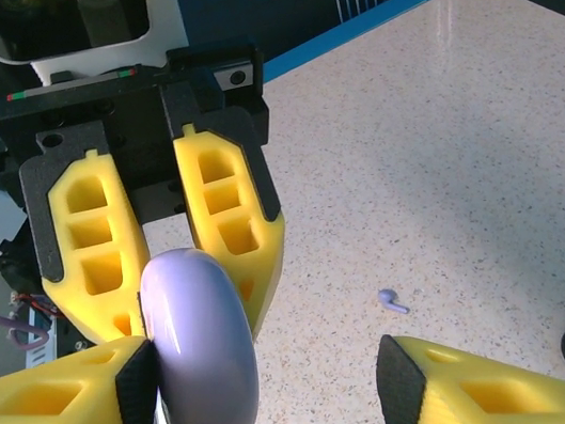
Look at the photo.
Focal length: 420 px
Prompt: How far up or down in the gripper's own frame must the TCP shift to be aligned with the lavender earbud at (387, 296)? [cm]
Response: down by 20 centimeters

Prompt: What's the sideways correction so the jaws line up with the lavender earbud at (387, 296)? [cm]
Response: right by 12 centimeters

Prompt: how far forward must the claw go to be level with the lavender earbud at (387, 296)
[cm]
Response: 27 centimeters

